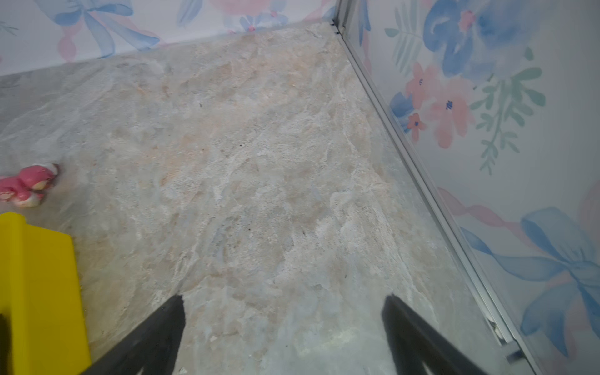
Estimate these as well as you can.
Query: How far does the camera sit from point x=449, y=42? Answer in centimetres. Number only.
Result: 31.0
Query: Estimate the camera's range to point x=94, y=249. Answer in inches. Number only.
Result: 11.2
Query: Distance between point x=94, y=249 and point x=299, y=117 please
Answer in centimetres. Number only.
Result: 35.8
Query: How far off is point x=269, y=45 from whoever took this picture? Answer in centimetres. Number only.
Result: 45.3
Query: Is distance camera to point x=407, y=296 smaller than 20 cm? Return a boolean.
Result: False
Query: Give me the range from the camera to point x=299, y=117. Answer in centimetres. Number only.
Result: 38.3
